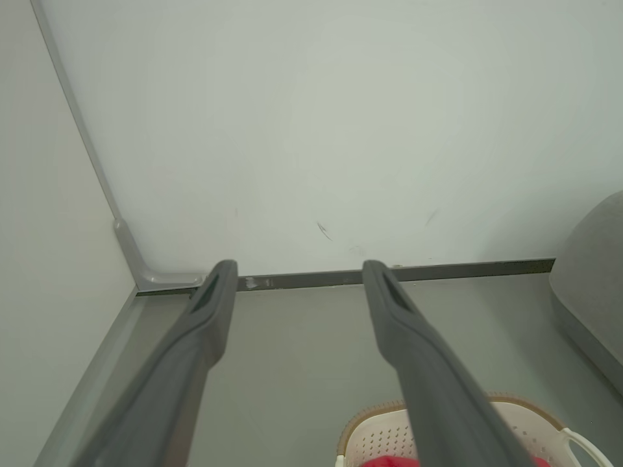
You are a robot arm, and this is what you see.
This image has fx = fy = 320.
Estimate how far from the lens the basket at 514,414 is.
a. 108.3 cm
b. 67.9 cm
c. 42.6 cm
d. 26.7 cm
c
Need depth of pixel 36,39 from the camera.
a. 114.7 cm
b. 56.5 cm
b
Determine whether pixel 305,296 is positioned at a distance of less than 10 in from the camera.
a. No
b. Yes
a
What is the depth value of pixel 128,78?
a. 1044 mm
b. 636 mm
b
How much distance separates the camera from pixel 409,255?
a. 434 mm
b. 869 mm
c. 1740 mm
b
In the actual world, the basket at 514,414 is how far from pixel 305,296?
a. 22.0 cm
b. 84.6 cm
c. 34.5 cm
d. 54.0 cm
d
